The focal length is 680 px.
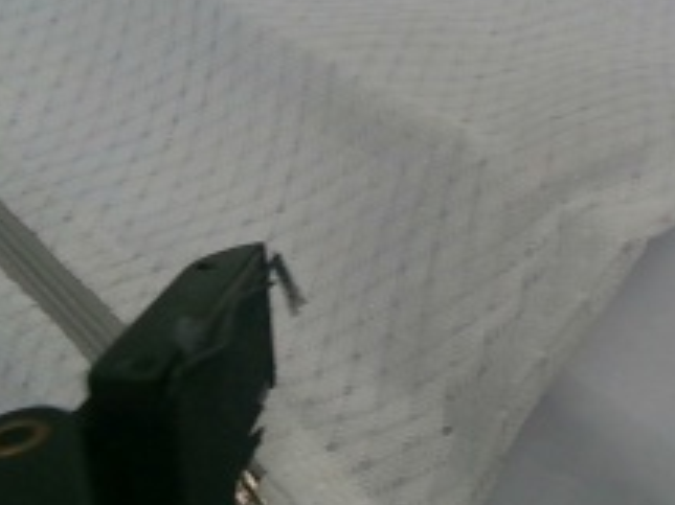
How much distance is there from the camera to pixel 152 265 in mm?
151

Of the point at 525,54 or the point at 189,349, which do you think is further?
the point at 525,54

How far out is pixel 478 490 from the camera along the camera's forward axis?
0.423 ft

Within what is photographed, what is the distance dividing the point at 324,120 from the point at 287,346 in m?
0.057

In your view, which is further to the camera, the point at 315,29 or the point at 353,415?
the point at 315,29

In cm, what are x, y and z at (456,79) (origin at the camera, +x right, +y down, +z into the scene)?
(3.0, -4.3, 16.6)

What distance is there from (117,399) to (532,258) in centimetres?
10.0

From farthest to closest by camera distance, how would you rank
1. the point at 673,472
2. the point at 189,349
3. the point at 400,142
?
the point at 400,142
the point at 673,472
the point at 189,349

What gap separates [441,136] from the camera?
15.6 cm

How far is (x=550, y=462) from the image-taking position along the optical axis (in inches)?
5.12

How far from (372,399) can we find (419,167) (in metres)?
0.053

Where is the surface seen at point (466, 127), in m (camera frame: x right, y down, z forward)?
(0.030, -0.029, 0.157)

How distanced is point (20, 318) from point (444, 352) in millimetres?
88

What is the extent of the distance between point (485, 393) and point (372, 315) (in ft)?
0.094

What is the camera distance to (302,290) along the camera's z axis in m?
0.147

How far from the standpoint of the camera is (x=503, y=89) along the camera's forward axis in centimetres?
16.4

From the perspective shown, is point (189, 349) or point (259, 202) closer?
point (189, 349)

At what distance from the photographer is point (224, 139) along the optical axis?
169mm

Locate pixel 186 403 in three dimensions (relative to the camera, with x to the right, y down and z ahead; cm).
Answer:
(-1.4, 1.5, 6.9)

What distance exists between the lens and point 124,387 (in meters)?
0.067

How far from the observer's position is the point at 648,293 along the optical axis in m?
0.141

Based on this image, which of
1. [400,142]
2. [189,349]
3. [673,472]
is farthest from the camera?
[400,142]

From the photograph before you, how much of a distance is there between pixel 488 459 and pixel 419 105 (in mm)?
82
